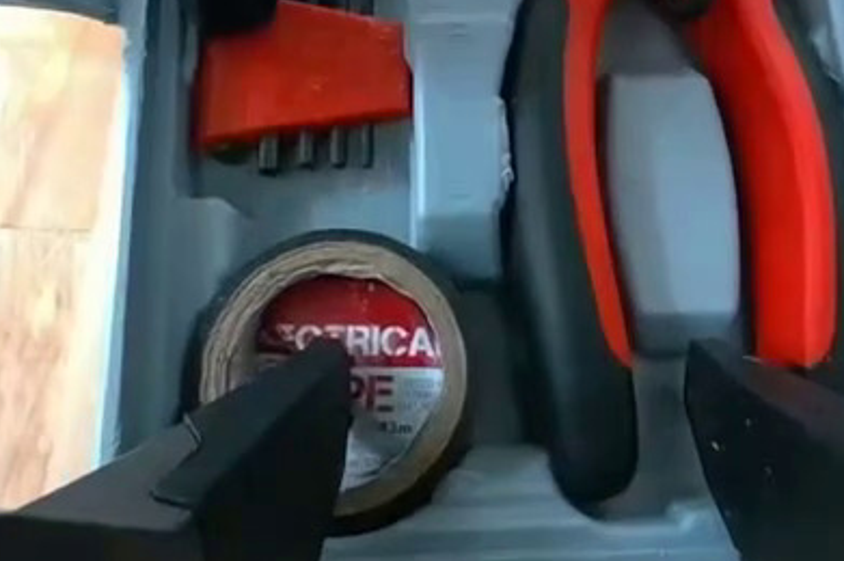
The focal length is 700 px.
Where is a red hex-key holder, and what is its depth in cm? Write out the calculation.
Location: (303, 80)
Opposite edges: (198, 82), (403, 50)
Size in pixels = sqrt((403 - 198)**2 + (82 - 50)**2) = 207 px
Real size ~ 3.3 cm
Depth = focal length * real size / size in pixels = 700 * 3.3 / 207 = 11.2 cm
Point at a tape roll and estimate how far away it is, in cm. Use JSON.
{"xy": [344, 363], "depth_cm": 10.0}
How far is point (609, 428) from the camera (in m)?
0.094
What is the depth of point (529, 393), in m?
0.100
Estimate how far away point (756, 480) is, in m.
0.085
